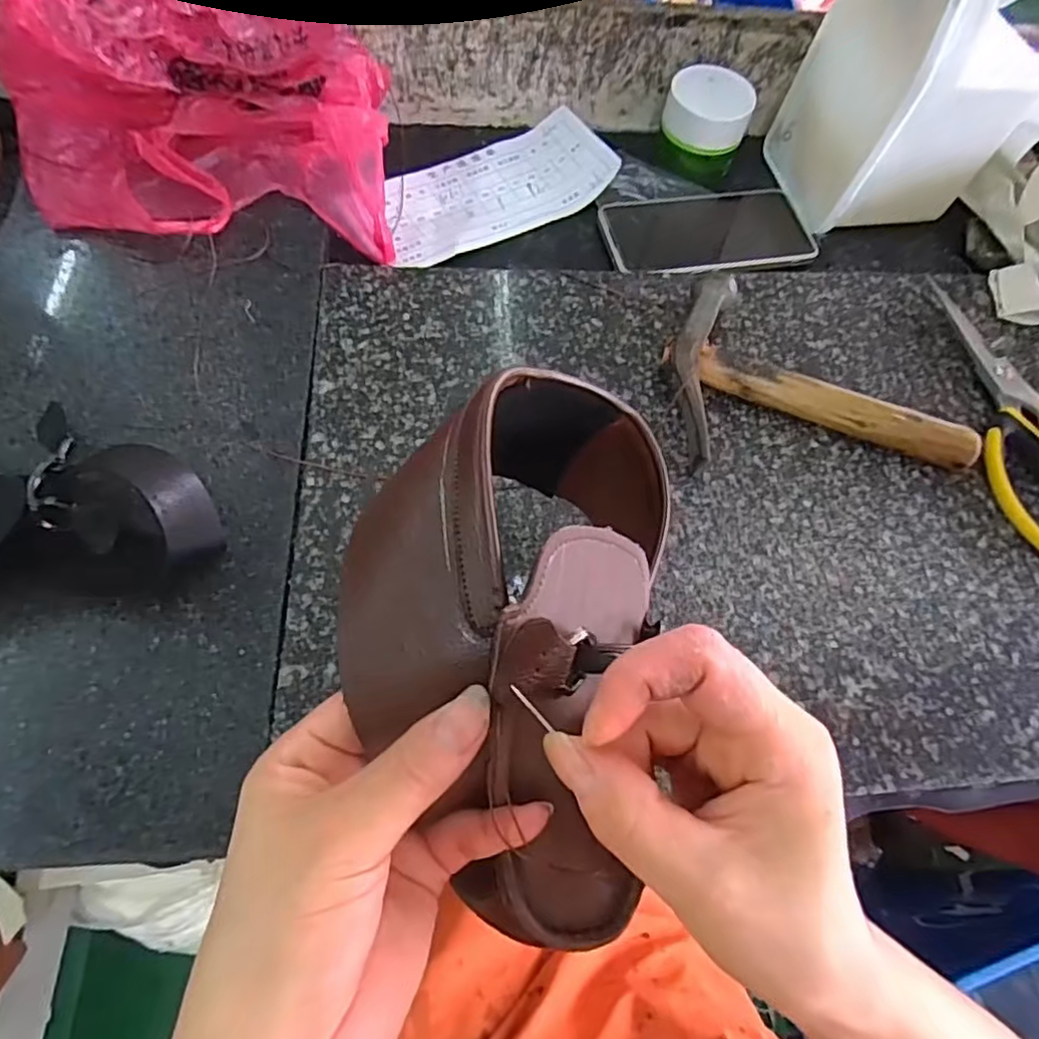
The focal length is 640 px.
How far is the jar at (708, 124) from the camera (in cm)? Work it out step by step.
Edge pixels: (721, 66), (684, 176)
True span ≈ 9.3 cm
Span in pixels = √((721 - 684)² + (176 - 66)²) = 116 px
Depth = focal length · true span / span in pixels = 640 · 9.3 / 116 = 51.3 cm
